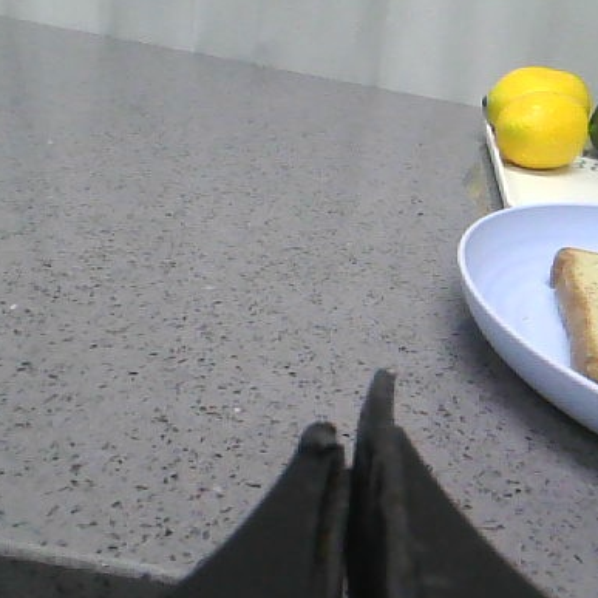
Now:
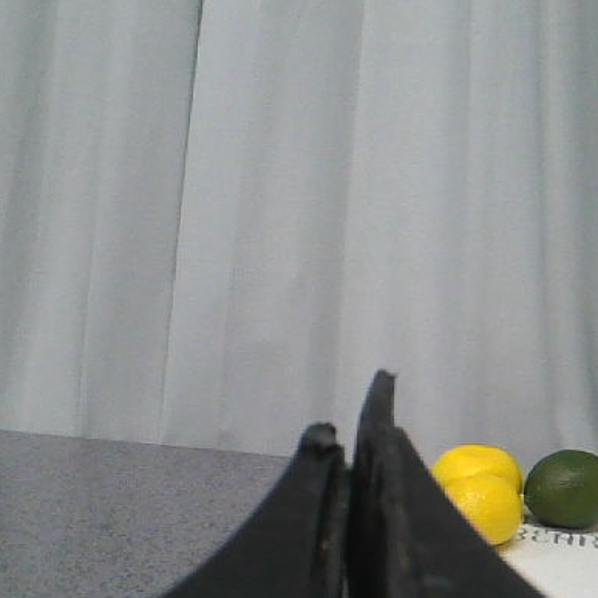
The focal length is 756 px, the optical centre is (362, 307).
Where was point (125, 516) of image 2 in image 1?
[158, 103]
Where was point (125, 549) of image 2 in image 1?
[159, 126]
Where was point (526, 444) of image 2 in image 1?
[593, 85]
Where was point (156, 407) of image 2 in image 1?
[188, 7]
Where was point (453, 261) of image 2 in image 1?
out of view
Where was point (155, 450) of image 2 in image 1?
[187, 56]
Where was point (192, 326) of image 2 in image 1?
out of view
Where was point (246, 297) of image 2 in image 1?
out of view
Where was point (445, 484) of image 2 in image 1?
[506, 102]
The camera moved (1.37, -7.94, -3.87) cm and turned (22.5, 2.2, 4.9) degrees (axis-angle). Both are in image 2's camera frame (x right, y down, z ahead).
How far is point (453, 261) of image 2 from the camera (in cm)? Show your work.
Match in image 1: out of view, so can't triangulate
Estimated depth ≈ 80.6 cm
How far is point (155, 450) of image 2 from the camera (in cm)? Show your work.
Match in image 1: (187, 56)
Lens distortion: small
Without the rotation = (187, 56) rotated by (-22.5, -2.2, -4.9) degrees = (157, 377)
Parallax in y = 377 - 450 = -73 px
Pixels from centre = 377 - 307 = 70 px
Depth = (focal length · move down - pixels from centre · move ahead) / parallax = (756 · (-7.94) - 70 · (-3.87)) / (-73) = (-6002.64 - (-270.9)) / (-73) = -5731.74 / (-73) = 78.5 cm
